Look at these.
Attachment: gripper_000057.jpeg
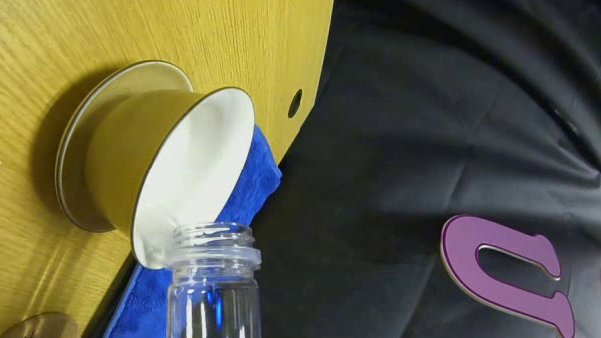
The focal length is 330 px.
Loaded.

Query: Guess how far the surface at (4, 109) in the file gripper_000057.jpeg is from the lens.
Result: 3.2 inches
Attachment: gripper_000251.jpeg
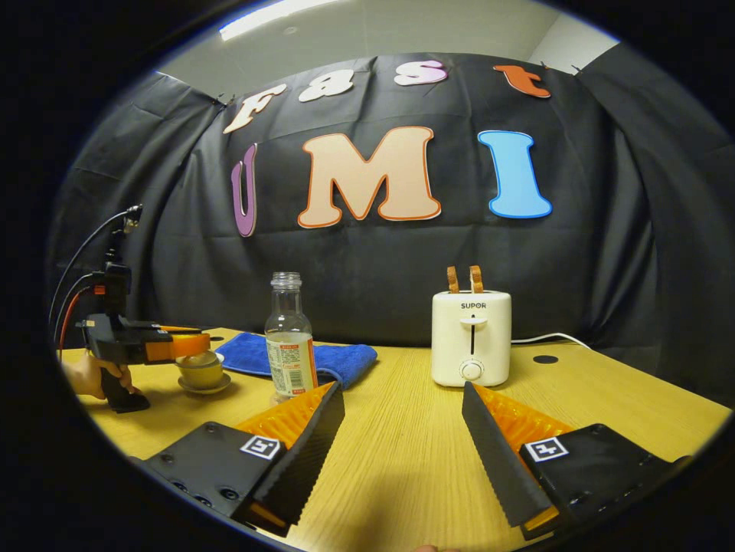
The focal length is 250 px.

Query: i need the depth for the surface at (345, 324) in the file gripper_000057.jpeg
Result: 16.7 inches
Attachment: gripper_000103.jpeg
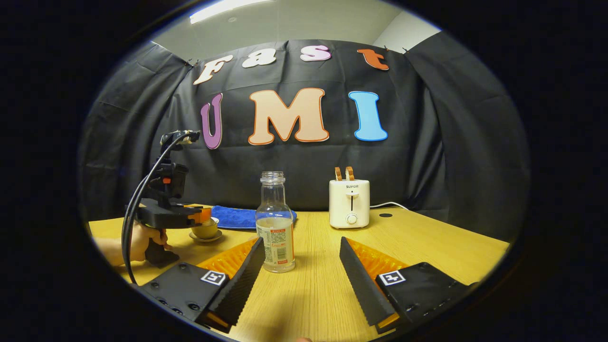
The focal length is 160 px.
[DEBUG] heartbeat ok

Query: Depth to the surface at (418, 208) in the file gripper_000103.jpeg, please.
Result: 24.1 inches
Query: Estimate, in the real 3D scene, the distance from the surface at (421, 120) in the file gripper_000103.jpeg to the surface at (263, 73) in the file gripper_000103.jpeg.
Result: 36.2 inches
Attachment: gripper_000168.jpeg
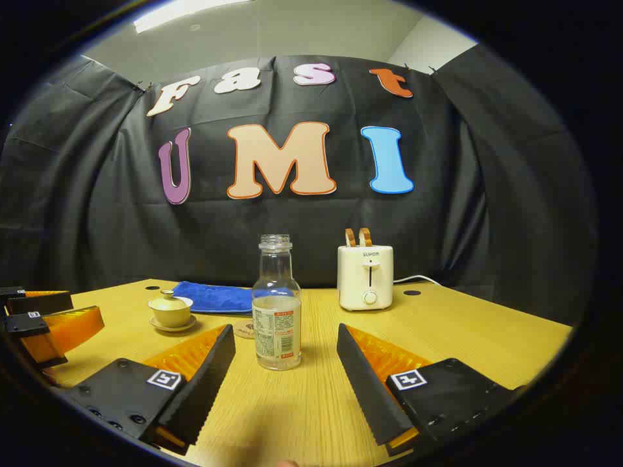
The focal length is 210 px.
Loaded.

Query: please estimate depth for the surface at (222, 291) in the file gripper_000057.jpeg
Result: 3.9 inches
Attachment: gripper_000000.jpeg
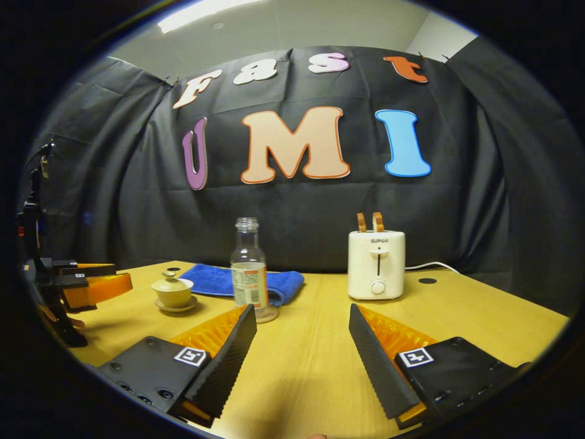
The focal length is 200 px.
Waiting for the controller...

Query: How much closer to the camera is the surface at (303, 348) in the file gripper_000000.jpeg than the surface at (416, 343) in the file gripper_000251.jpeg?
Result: 15.2 inches
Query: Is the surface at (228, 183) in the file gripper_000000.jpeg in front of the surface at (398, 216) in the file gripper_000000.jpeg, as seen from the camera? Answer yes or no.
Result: no
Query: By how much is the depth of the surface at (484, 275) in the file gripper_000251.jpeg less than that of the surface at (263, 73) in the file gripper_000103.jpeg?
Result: 5.5 inches
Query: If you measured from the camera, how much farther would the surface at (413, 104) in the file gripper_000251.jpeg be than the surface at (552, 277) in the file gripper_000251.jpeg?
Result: 4.5 inches
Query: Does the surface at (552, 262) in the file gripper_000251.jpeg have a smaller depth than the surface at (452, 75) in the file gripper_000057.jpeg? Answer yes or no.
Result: yes
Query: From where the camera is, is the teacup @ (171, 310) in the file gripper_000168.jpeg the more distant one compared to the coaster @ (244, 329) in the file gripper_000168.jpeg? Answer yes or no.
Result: no
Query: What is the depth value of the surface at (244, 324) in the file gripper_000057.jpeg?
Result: 3.8 inches
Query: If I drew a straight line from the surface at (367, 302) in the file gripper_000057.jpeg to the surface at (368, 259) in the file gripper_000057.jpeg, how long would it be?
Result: 3.2 inches
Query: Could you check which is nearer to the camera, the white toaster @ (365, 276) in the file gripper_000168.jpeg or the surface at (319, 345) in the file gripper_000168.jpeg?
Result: the surface at (319, 345) in the file gripper_000168.jpeg
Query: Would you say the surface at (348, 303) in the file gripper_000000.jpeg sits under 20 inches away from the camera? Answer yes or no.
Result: yes
